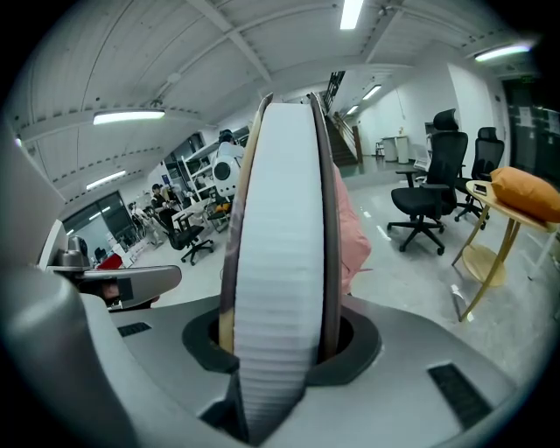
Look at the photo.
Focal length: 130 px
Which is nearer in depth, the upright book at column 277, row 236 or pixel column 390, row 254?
The upright book at column 277, row 236
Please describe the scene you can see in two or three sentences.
A thick object with pale, page-like layers between darker covers stands upright right in front of me, held at the gripper. Behind it is a bright, white-walled room with long ceiling lights, a shiny floor, and several black office chairs. On the right, an orange cushion-like item rests on a light wooden table, and a staircase is visible in the background.
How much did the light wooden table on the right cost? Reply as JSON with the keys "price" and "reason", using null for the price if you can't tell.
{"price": null, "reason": "I can see the table, but nothing in the photo shows what it cost."}
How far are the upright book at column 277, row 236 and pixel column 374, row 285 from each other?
115.2 centimeters
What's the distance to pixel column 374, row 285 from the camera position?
83.1 centimeters
